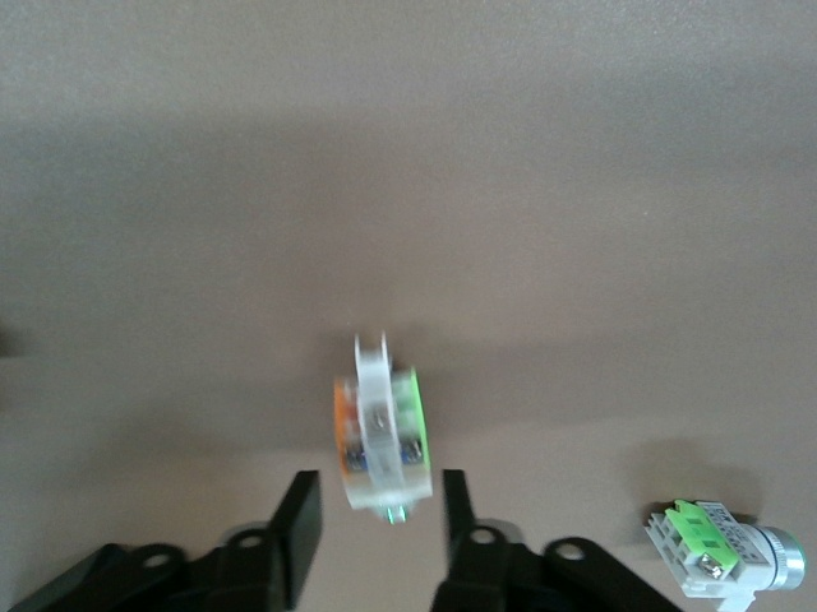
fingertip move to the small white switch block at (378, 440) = left 1 millimeter / up 20 millimeters / back 1 millimeter
